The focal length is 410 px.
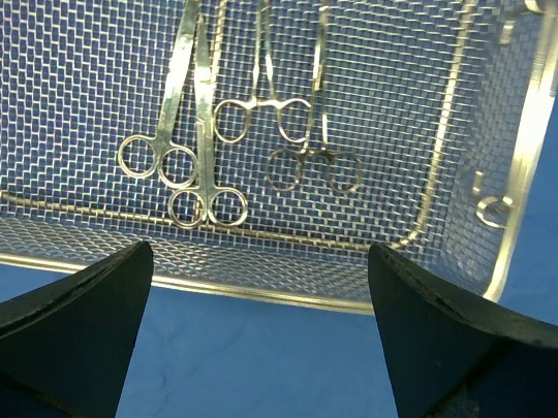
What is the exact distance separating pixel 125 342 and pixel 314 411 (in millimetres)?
233

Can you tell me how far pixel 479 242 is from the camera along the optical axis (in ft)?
0.782

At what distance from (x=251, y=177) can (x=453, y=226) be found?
0.138 metres

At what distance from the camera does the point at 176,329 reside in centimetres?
29.5

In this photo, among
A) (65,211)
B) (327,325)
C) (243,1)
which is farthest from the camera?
(327,325)

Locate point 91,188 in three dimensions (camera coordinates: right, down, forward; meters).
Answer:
(-0.126, -0.014, 0.270)

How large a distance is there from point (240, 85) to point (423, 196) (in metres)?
0.144

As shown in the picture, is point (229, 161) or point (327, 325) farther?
point (327, 325)

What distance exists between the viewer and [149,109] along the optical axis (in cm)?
26.1

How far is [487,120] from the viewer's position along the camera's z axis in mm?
243

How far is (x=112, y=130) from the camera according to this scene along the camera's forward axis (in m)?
0.265

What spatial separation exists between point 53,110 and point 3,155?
4.6 centimetres

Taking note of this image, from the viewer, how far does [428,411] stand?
93mm

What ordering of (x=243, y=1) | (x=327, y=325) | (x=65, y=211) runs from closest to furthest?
(x=243, y=1)
(x=65, y=211)
(x=327, y=325)

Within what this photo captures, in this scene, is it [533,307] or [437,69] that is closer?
[437,69]

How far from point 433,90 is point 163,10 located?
0.180 meters

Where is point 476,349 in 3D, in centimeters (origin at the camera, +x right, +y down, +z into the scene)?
(3.4, 2.4, 7.1)

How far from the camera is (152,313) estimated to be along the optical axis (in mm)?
292

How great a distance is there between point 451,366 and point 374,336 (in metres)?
0.231

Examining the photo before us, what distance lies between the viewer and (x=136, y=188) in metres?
0.273

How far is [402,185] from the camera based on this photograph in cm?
27.6

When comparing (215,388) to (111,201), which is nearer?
(111,201)

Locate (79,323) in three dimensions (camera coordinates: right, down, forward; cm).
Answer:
(-4.7, 2.7, 9.4)
